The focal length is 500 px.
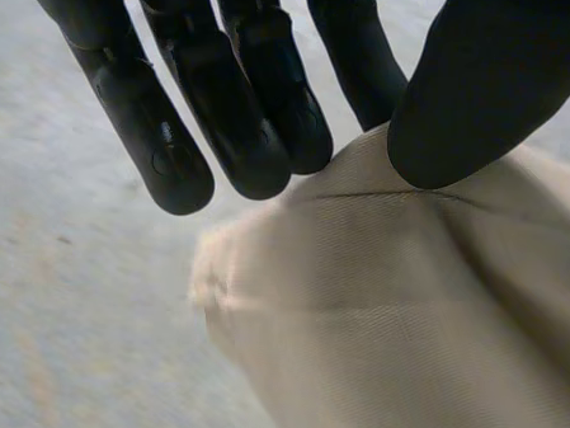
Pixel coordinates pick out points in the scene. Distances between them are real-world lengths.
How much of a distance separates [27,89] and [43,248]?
0.25 meters

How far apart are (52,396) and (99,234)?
18.6 centimetres

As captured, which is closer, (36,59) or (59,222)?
(59,222)

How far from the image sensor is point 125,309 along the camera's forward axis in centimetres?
57.8

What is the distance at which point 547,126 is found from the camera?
2.158ft

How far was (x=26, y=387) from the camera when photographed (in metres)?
0.55

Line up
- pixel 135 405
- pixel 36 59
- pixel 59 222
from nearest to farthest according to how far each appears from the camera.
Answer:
pixel 135 405, pixel 59 222, pixel 36 59

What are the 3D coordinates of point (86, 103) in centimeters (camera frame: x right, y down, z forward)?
(-27.4, -15.4, 70.6)

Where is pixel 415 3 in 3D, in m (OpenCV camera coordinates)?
(0.208, -0.335, 0.770)

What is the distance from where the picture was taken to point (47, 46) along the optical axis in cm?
75.0

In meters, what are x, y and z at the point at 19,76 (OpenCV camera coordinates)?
(-0.377, -0.196, 0.727)

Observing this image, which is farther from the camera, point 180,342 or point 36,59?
point 36,59

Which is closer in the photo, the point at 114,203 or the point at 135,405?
the point at 135,405

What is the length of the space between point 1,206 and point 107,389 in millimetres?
273

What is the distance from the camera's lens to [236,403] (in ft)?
1.74

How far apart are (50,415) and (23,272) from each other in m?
0.17

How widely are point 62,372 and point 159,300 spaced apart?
0.12 meters

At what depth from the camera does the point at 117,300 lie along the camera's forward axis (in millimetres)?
583

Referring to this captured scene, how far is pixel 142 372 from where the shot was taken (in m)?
0.55

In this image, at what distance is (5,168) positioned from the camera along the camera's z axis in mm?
663

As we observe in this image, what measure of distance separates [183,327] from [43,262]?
18.8cm

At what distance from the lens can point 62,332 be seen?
569 millimetres

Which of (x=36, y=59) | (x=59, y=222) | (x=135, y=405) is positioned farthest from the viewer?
(x=36, y=59)
